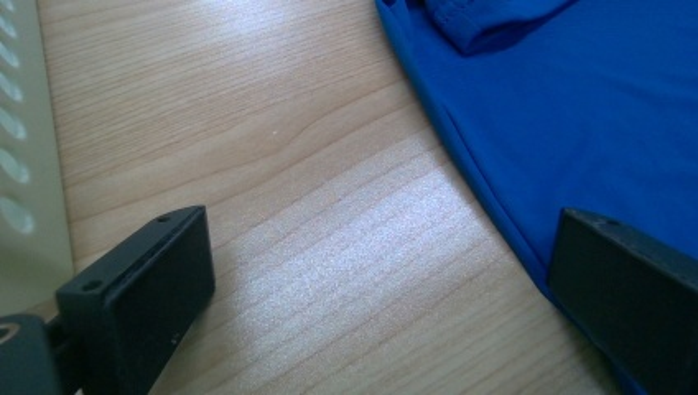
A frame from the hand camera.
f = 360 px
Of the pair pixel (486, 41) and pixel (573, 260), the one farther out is pixel (486, 41).
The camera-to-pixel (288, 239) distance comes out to 10.3 cm.
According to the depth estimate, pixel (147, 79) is 13.2 cm from the camera.
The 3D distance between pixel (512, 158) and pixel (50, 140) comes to 14.8 cm.
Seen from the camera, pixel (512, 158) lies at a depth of 11.6 cm.
